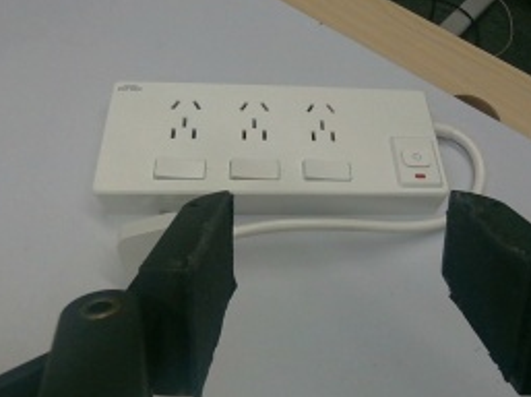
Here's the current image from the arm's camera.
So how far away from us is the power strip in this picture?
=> That's 28.5 centimeters.
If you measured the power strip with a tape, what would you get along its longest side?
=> My estimate is 21.1 centimeters.
